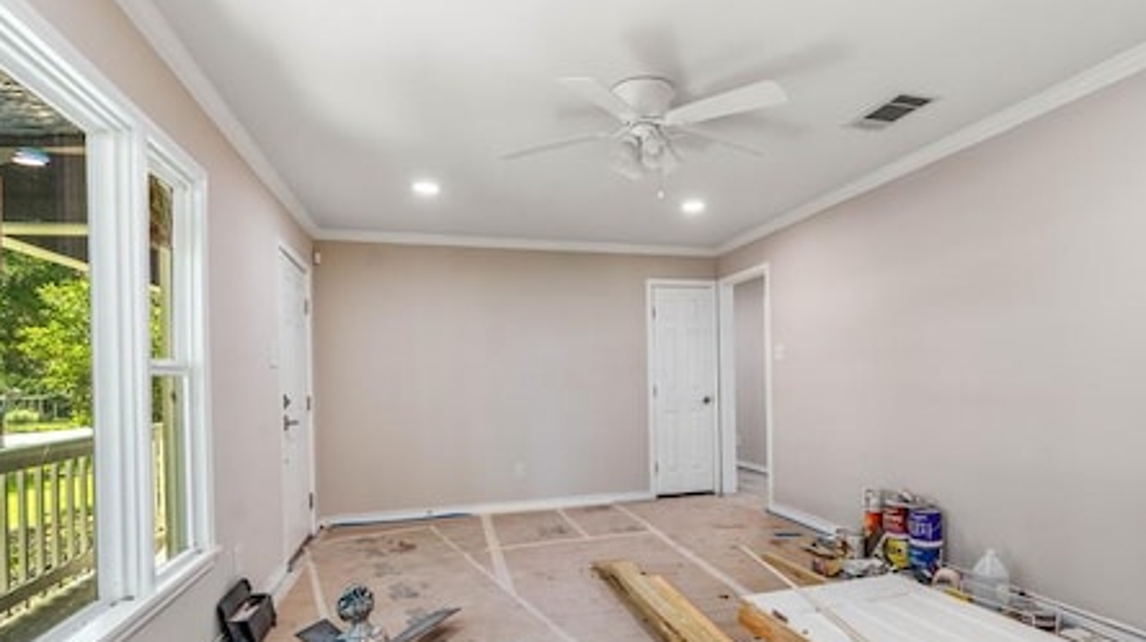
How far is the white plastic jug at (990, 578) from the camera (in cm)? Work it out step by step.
Opposite edges: (990, 548), (990, 608)
True size ≈ 31.1 cm
Size in the image = 608 - 548 = 60 px
Focal length ≈ 610 px
Distance from the camera = focal length × true size / size in the image = 610 × 31.1 / 60 = 316.2 cm
